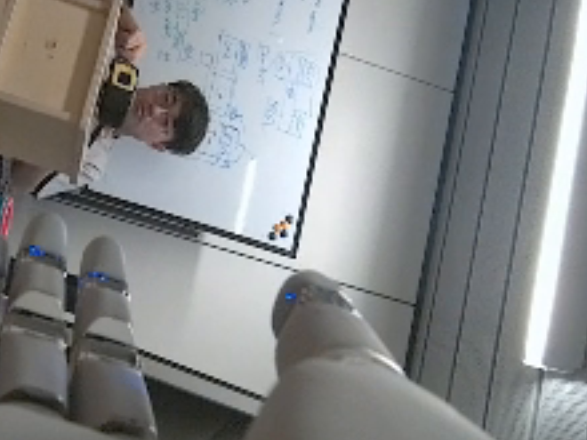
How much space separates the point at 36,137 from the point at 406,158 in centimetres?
215.0

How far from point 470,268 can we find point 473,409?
0.474m

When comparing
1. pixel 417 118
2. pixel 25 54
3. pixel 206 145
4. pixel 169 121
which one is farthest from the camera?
pixel 417 118

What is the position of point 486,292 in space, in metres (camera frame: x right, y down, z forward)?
(0.634, 0.239, 2.251)

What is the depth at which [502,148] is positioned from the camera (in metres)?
2.400

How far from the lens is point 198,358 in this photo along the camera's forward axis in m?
2.134

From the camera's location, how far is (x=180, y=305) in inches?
83.69

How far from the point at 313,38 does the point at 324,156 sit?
0.424 m

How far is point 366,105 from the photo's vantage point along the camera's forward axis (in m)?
2.567

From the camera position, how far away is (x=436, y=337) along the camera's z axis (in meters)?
2.399

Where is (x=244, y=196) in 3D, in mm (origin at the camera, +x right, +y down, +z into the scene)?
(-185, -76, 2098)

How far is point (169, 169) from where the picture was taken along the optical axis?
6.585 feet

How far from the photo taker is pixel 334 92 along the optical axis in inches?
99.19

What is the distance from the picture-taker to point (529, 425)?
193.5 cm

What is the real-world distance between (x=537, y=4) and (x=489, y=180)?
60.3 cm

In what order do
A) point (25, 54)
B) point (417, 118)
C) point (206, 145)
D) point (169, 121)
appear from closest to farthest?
point (25, 54)
point (169, 121)
point (206, 145)
point (417, 118)

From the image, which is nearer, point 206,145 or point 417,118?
point 206,145

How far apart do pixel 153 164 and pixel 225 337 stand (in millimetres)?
655

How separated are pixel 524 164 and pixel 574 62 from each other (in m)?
0.363

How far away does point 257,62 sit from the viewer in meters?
2.182

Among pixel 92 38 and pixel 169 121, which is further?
pixel 169 121

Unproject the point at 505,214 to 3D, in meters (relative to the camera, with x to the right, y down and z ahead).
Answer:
(0.695, -0.007, 2.287)
